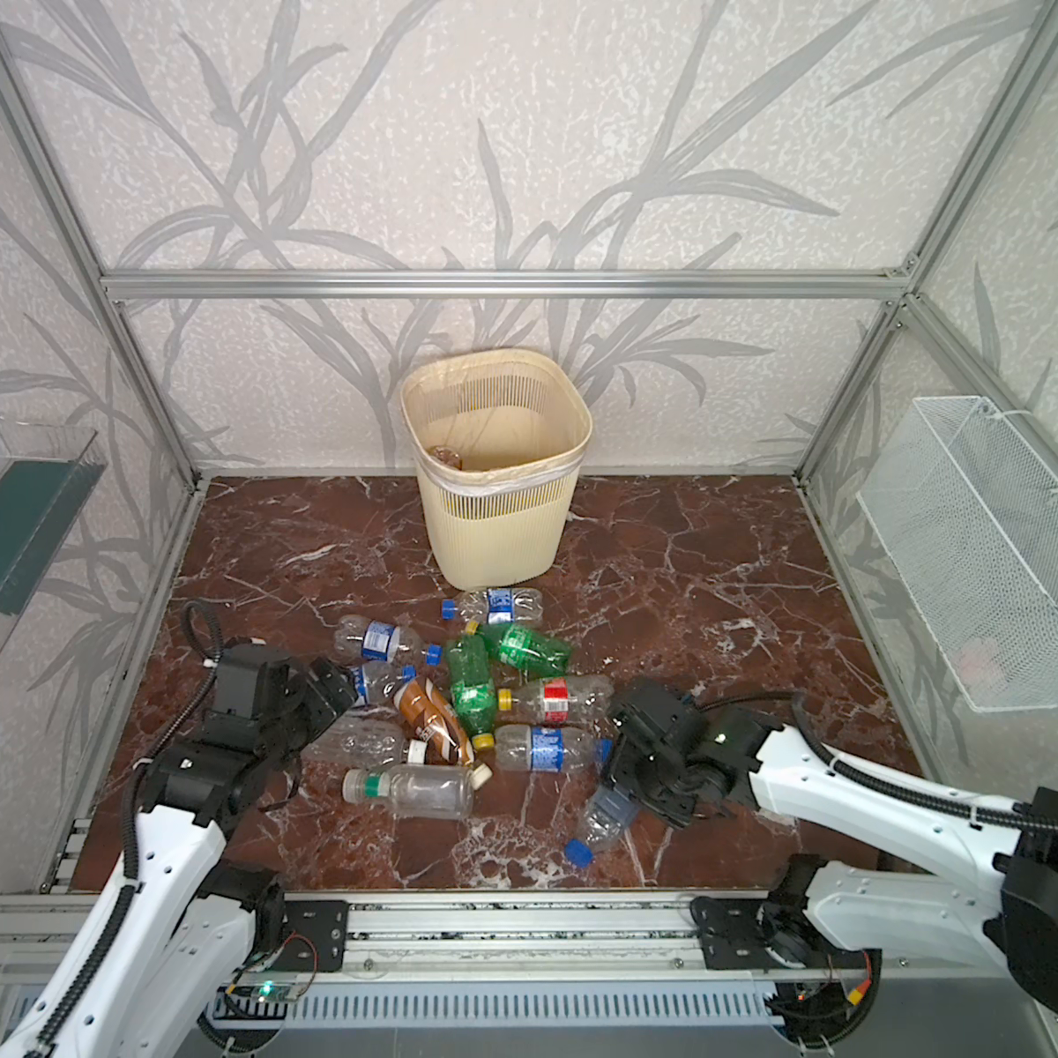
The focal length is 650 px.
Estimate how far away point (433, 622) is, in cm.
103.8
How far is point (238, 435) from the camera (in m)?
1.217
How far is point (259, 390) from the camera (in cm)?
113.9
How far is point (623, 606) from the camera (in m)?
1.055
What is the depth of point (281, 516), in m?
1.182
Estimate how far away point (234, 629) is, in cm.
103.0
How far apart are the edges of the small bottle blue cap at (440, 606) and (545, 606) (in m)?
0.165
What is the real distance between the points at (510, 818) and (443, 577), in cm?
39.5
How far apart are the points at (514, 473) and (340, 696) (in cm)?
34.5
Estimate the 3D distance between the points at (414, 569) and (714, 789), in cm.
62.5
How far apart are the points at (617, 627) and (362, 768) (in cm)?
44.4
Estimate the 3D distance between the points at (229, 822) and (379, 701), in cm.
38.7
